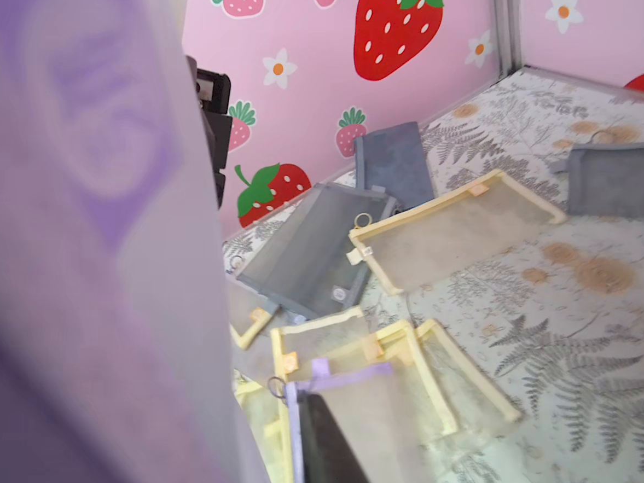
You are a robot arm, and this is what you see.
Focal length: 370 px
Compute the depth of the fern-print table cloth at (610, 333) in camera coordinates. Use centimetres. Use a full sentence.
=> In camera coordinates, the fern-print table cloth at (610, 333) has a depth of 40 centimetres.
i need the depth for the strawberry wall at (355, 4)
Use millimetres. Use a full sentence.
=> Seen from the camera, the strawberry wall at (355, 4) lies at a depth of 617 millimetres.
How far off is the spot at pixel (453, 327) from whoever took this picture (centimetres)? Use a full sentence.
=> The range from the camera to the spot at pixel (453, 327) is 45 centimetres.
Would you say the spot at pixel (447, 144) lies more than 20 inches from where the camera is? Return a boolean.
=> true
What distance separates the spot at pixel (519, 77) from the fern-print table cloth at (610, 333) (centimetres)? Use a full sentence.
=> The fern-print table cloth at (610, 333) lies at a distance from the spot at pixel (519, 77) of about 48 centimetres.
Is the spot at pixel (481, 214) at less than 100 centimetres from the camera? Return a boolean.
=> true
